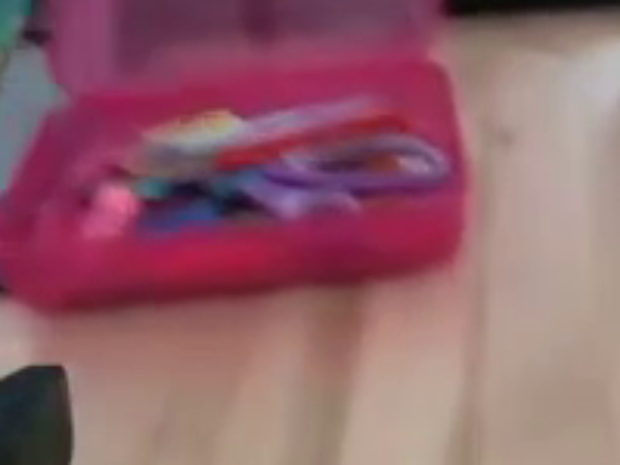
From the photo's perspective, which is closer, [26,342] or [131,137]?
[26,342]

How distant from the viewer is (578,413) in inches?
13.97

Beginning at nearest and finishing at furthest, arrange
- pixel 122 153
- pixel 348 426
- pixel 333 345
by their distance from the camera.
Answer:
pixel 348 426 < pixel 333 345 < pixel 122 153

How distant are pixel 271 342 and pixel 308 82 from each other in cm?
17.5

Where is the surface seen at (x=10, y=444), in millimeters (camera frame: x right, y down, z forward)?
(-27, 19, 92)

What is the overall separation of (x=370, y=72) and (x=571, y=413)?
23.3 cm

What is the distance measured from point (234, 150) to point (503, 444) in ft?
0.69

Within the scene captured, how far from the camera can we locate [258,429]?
37.3 cm

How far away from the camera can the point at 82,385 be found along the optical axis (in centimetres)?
40.8

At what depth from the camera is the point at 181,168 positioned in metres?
0.49

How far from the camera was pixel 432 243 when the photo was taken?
0.42m

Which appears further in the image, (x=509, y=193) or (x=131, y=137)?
(x=131, y=137)

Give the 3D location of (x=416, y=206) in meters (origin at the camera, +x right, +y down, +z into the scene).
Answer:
(0.044, -0.011, 0.413)

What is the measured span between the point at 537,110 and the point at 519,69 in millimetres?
52

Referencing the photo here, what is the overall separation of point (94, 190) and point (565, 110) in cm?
24.8

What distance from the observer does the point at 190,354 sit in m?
0.41

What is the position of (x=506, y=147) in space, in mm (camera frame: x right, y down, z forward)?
(100, -43, 509)

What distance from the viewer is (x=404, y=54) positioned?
0.52 m

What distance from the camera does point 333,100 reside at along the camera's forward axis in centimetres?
53.5

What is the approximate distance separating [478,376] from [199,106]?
241mm

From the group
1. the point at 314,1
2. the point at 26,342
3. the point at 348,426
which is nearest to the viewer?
the point at 348,426

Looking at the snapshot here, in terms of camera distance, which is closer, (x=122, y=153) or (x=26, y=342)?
(x=26, y=342)

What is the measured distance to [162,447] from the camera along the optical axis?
1.224 ft
